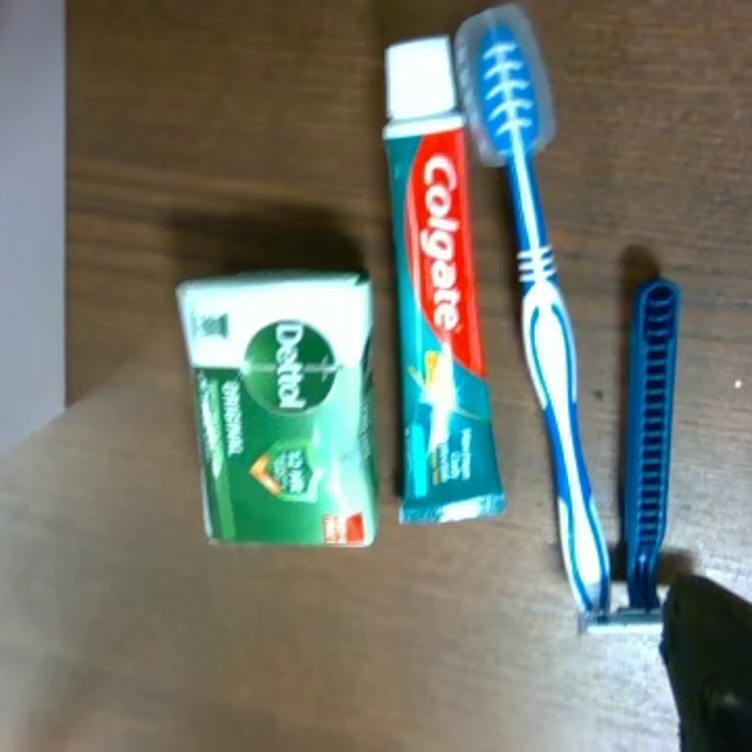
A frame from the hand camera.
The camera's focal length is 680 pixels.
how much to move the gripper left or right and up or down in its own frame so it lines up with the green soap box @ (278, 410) left: 0.4 centimeters, then down: 2.2 centimeters
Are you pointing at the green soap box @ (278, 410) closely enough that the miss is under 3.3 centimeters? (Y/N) Y
